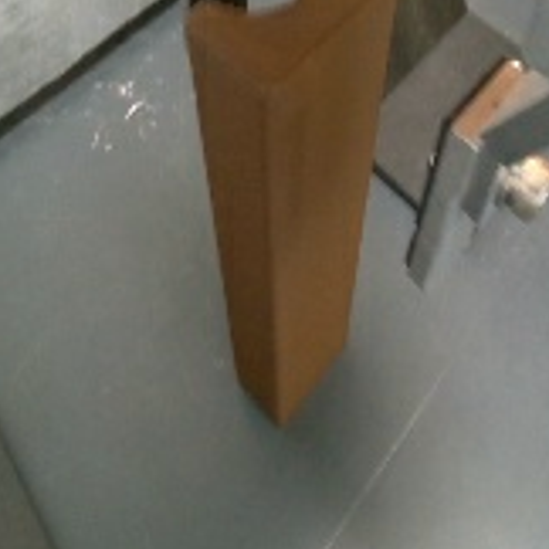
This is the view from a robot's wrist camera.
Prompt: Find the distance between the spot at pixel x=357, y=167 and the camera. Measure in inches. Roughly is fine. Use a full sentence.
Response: From where the picture was taken, the spot at pixel x=357, y=167 is about 6 in away.

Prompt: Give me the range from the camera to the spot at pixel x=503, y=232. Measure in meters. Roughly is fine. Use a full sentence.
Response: The estimated depth of the spot at pixel x=503, y=232 from the camera is 0.28 m.

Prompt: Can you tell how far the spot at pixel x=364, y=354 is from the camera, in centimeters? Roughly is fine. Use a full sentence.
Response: The spot at pixel x=364, y=354 lies at roughly 25 cm from the camera.

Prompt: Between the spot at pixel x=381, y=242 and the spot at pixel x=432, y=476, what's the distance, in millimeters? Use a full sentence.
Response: A string stretched from the spot at pixel x=381, y=242 to the spot at pixel x=432, y=476 would measure 91 mm.

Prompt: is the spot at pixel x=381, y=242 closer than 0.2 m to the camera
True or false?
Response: False.

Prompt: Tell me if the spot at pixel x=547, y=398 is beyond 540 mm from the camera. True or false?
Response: False.

